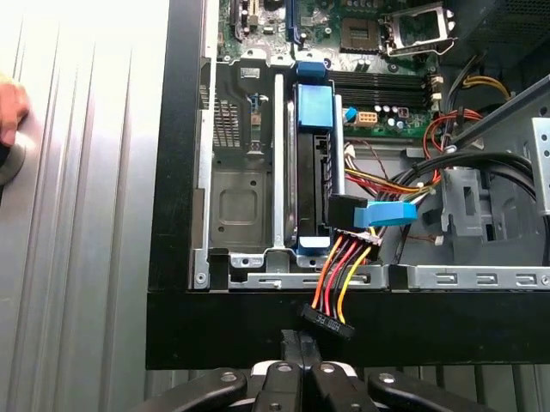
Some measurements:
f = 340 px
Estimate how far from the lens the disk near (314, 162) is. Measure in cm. 20 centimetres
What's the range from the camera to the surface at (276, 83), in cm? 20 centimetres
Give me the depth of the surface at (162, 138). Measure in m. 0.17 metres
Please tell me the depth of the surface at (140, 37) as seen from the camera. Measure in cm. 37 centimetres
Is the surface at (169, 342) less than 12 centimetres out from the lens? no
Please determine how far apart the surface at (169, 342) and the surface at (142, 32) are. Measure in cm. 35 centimetres
